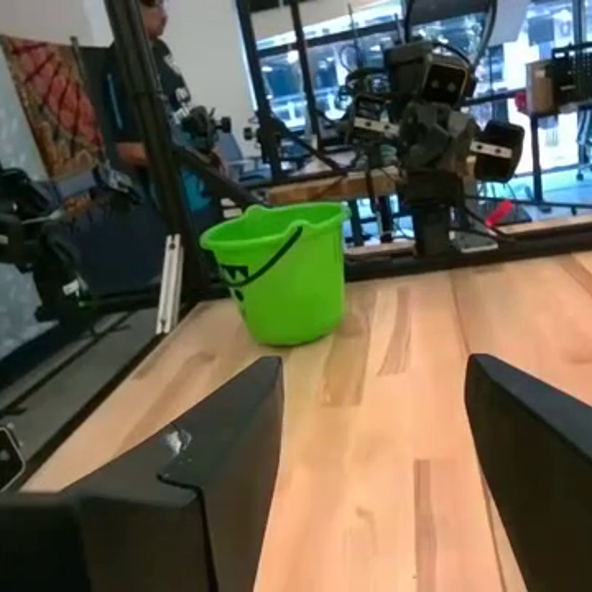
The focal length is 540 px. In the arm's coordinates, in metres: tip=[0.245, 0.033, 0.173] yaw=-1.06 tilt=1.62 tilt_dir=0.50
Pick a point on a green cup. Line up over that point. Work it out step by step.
Green cup: pixel (283, 272)
Spot straight below the gripper: below the picture
Offset right in the picture: about -0.080 m
Offset up in the picture: about 0.422 m
Picture right, in the arm's axes = (cos(yaw), sin(yaw)) = (cos(-1.06), sin(-1.06)) = (0.489, -0.872)
Picture up, in the arm's axes = (-sin(yaw), cos(yaw)) = (0.872, 0.489)
Move = offset right * picture right + offset up * picture up = -0.080 * (0.489, -0.872) + 0.422 * (0.872, 0.489) = (0.329, 0.276) m
Target = tip + move = (0.245, 0.033) + (0.329, 0.276) = (0.574, 0.309) m
Distance to move = sqrt(0.329^2 + 0.276^2) = 0.429 m
Lined up to begin with (within 0.02 m)? 0.429 >= 0.02, so no
